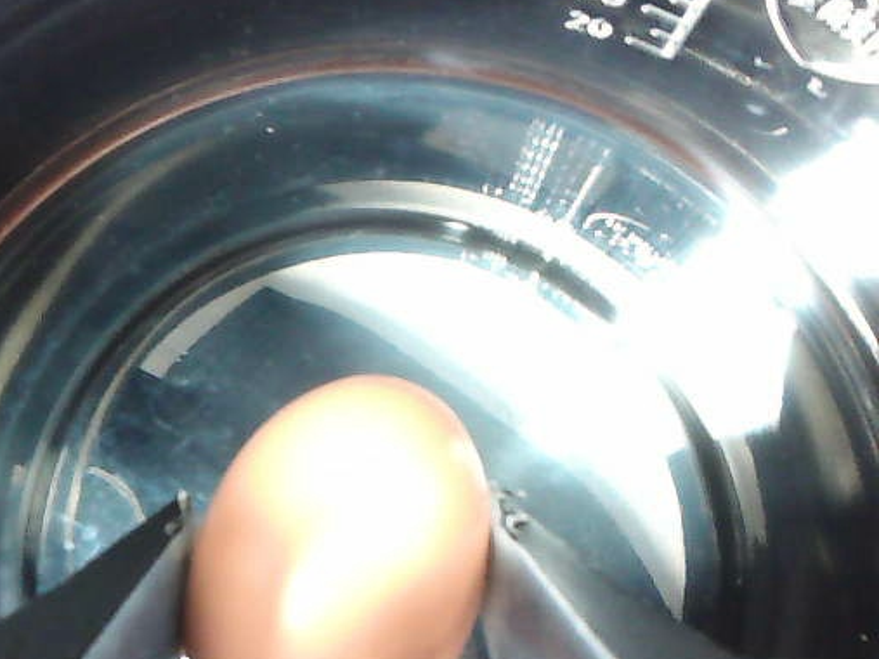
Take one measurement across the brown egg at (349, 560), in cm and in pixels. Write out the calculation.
Physical size ≈ 4.4 cm
Endpoints: (186, 612), (488, 517)
Size in the image = √((488 − 186)² + (612 − 517)²) = 317 px
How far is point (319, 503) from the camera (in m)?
0.102
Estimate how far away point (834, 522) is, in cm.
13.4
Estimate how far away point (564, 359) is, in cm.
16.6
